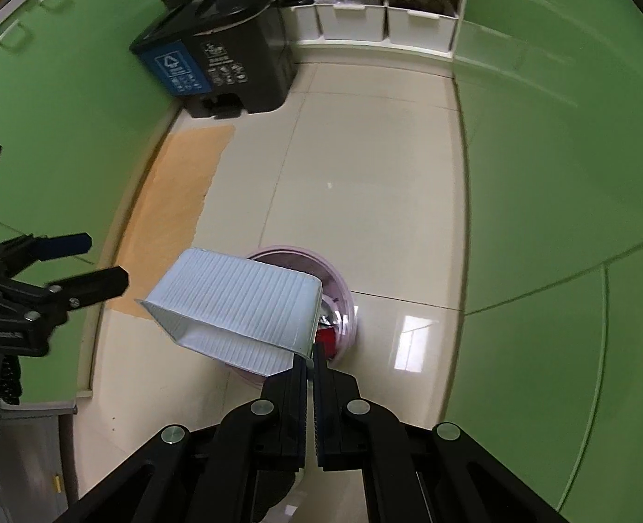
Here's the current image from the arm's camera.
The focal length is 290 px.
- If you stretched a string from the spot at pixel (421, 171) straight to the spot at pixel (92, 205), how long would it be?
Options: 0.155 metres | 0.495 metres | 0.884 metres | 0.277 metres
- 0.884 metres
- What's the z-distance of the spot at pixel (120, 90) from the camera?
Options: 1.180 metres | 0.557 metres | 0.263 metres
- 0.557 metres
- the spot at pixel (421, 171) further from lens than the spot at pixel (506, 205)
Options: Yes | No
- Yes
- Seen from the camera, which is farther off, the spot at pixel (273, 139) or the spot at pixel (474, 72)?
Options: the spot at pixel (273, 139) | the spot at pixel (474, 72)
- the spot at pixel (273, 139)
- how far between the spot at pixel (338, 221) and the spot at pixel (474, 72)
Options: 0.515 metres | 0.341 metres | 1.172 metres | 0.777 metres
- 0.515 metres
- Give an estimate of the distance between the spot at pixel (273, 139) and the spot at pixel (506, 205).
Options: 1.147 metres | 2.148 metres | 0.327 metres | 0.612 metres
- 0.612 metres
